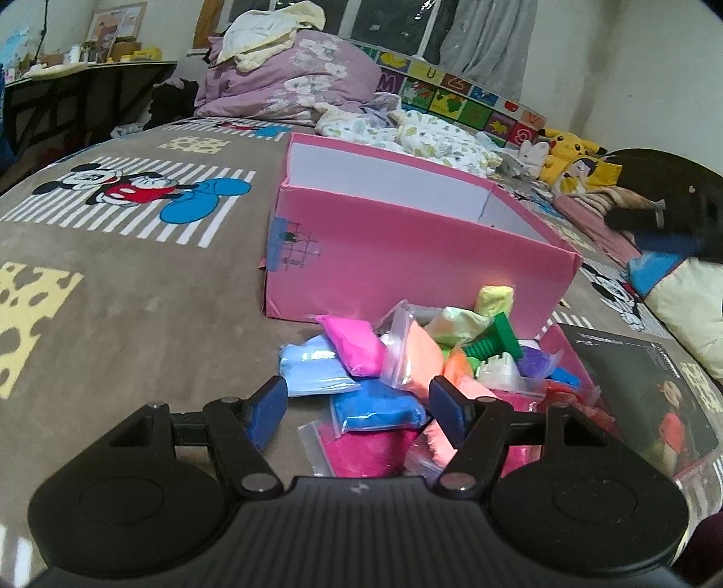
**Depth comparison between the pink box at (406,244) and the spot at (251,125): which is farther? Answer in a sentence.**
The spot at (251,125) is deeper.

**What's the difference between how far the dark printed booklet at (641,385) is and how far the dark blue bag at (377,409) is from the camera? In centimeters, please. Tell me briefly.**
Close to 8.4cm.

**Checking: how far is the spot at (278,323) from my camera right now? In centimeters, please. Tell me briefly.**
25.5cm or so.

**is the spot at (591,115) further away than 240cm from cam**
Nope.

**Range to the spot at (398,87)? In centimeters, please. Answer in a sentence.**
The spot at (398,87) sits about 147.8cm away.

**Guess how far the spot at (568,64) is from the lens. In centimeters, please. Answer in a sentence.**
It's roughly 137.2cm from the lens.

